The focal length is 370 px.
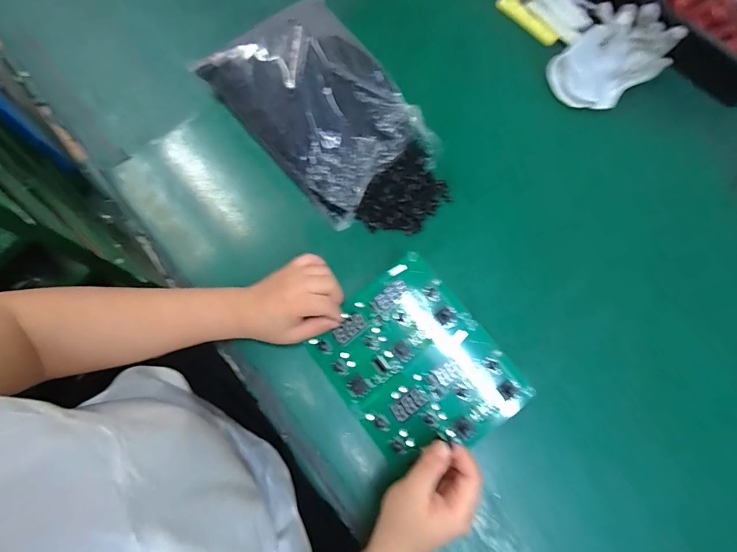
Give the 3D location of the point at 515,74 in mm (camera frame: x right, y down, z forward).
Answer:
(241, -329, 606)

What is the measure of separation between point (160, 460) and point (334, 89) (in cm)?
42.5

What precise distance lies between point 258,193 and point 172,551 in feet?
1.234

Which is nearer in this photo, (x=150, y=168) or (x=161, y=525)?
(x=161, y=525)

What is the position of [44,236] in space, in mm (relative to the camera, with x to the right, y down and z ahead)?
(-447, -55, 513)

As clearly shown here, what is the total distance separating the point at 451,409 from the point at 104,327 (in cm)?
35.2

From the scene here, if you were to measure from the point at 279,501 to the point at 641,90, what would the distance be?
30.24 inches

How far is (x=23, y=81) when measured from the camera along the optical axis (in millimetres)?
520

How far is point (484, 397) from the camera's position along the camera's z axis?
0.389 metres

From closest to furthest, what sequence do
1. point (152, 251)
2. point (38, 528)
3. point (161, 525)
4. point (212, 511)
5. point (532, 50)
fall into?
point (38, 528) < point (161, 525) < point (212, 511) < point (152, 251) < point (532, 50)

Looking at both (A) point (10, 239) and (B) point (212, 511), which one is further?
(A) point (10, 239)

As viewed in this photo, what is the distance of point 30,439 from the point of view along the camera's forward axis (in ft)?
0.684

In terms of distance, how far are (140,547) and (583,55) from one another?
727mm

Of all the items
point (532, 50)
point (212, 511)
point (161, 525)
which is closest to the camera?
point (161, 525)

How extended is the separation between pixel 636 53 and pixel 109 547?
81.0 cm

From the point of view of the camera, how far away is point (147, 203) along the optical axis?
0.466m

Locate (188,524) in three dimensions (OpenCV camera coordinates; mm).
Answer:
(-117, 162, 241)

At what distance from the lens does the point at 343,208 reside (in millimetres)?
462

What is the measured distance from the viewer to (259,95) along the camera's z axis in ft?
1.528

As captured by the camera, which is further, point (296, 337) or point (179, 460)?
point (296, 337)

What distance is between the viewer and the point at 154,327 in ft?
1.193

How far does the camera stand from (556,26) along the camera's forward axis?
580mm

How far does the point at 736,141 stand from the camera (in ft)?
1.806
